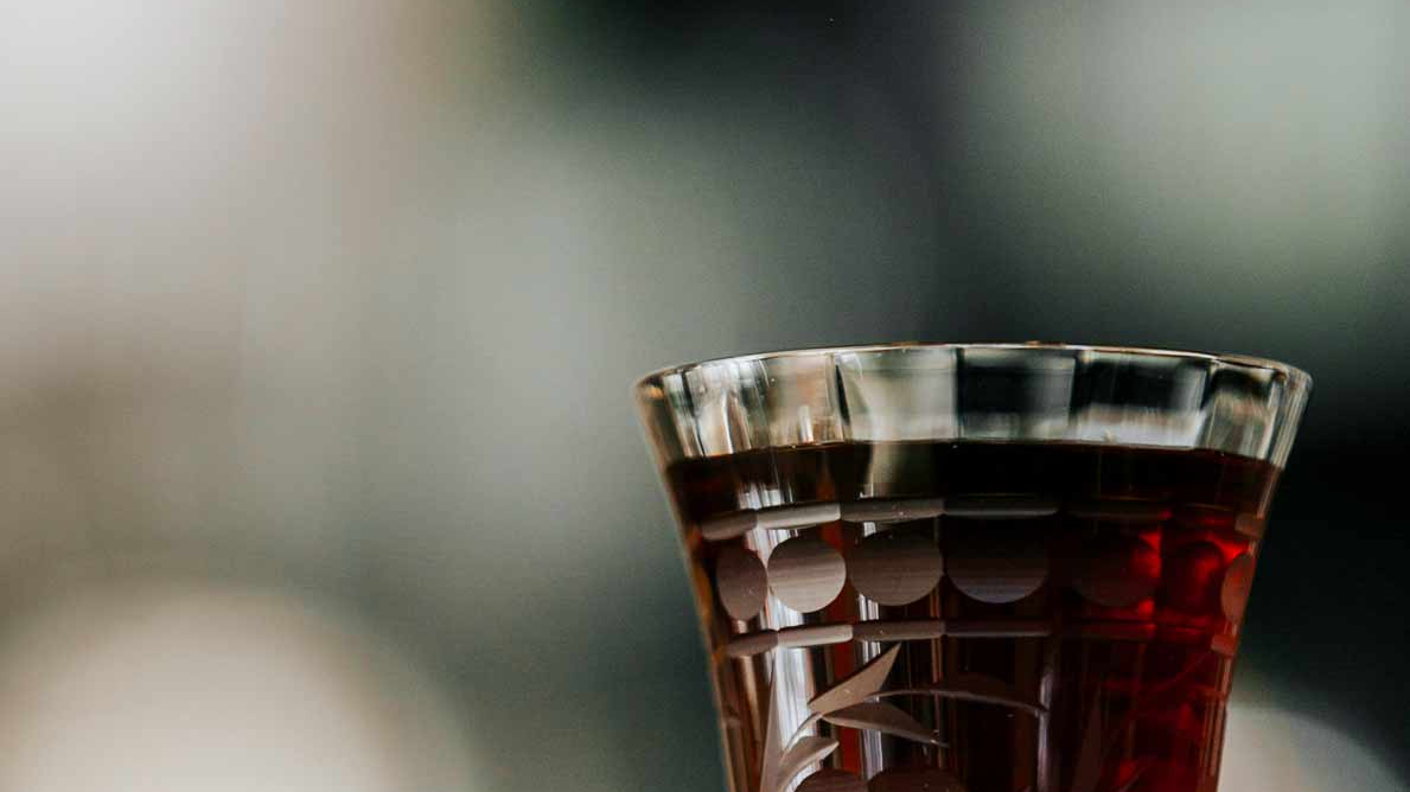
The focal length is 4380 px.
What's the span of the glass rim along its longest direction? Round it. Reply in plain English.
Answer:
Based on the photo, the length of the glass rim is estimated at 0.06 m.
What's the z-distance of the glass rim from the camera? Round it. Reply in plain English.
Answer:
The glass rim sits 0.41 m from the camera.
